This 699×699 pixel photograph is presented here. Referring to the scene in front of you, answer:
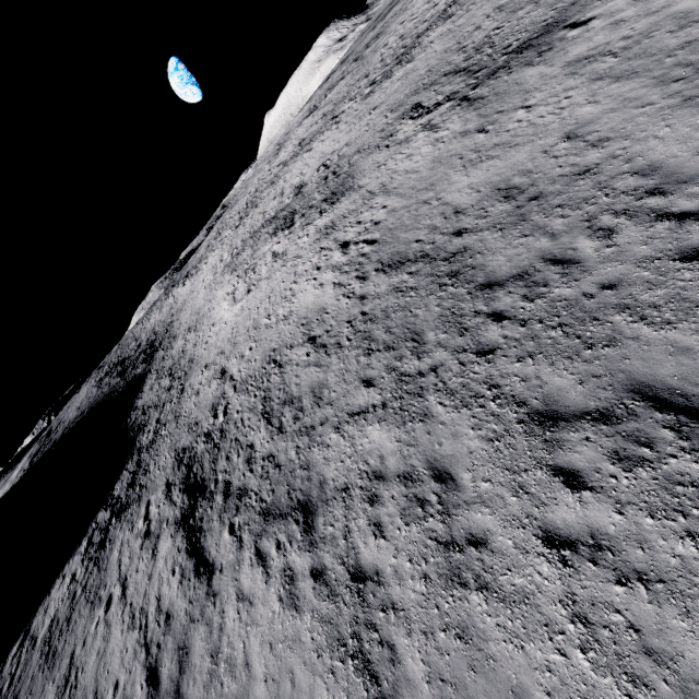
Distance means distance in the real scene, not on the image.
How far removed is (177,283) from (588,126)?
7006 centimetres

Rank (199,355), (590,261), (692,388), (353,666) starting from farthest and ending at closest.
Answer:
1. (199,355)
2. (590,261)
3. (353,666)
4. (692,388)

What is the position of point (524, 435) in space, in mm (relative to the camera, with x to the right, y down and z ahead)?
(3427, 1676, 6832)

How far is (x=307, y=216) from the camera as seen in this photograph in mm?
24625

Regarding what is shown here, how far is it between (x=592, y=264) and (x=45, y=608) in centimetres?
2817

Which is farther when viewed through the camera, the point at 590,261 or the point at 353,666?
the point at 590,261

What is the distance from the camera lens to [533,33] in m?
15.4

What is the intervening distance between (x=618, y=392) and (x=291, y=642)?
28.0ft

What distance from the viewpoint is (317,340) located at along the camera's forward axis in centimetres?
1423

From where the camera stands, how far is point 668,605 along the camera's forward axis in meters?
4.53

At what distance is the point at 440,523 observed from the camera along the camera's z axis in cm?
700

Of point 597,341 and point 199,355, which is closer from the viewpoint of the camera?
point 597,341

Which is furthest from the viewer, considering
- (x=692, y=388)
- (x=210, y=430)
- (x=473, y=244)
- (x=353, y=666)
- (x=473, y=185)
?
(x=210, y=430)

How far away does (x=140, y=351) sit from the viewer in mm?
51594

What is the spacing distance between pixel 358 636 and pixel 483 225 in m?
11.1

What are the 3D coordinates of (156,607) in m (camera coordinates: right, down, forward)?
(-6.49, 8.69, 11.76)

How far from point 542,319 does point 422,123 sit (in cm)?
1572

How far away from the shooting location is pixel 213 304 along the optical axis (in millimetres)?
34281

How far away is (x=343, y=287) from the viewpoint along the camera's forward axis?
592 inches

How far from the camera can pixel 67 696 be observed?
40.1 ft

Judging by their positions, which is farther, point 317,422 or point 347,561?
point 317,422

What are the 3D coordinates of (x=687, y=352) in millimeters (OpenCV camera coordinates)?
(5629, 45, 5820)

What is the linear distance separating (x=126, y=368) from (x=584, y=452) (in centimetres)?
5703
